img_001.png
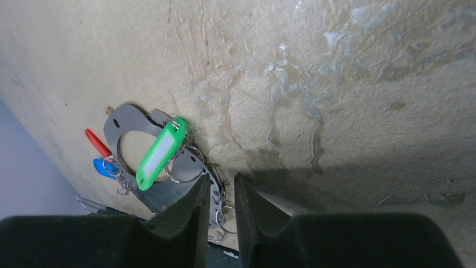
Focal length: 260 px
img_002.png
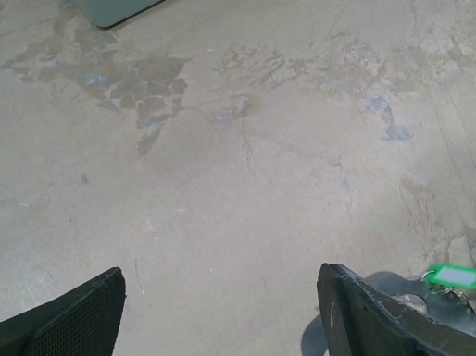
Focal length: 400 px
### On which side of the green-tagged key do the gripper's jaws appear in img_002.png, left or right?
left

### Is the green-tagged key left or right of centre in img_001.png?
left

